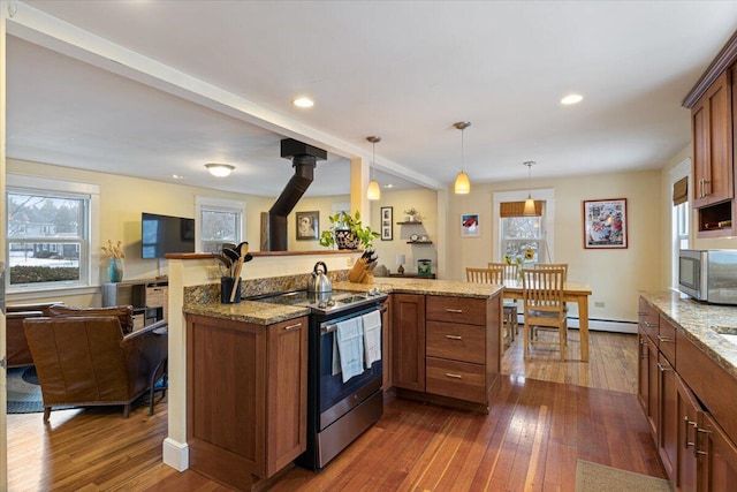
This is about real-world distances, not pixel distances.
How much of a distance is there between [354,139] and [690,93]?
2.56 m

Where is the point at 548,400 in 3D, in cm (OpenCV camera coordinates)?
(146, 125, 304)

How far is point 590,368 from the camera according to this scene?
3.80 meters

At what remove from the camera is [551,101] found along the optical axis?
107 inches

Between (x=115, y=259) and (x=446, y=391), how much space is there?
4.75 meters

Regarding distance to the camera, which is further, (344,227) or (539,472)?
(344,227)

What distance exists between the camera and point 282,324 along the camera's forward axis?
1.90m

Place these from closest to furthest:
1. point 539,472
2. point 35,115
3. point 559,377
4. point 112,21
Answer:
point 112,21, point 539,472, point 35,115, point 559,377

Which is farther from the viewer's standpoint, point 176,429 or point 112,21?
point 176,429

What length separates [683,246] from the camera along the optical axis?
4.28m

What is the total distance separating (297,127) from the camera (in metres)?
3.14

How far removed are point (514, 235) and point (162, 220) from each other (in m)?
5.49

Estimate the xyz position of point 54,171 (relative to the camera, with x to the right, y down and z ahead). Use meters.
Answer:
(-3.97, -0.95, 4.74)

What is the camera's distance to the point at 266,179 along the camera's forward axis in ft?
19.1

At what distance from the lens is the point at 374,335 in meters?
2.51

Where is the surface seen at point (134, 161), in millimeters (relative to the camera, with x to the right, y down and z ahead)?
(-2875, -1031, 4594)

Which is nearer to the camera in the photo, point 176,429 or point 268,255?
point 176,429

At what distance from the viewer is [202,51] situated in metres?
2.01

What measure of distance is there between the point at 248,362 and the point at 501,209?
5165 millimetres

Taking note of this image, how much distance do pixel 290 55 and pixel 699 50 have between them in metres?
2.20

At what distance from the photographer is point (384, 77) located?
233cm

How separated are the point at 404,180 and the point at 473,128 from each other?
2325 mm

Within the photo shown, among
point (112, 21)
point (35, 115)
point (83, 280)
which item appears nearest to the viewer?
point (112, 21)
